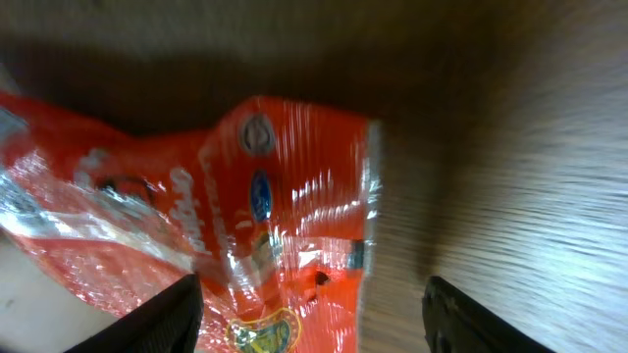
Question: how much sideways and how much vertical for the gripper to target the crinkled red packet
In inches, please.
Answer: Left: 0.7in / up: 1.3in.

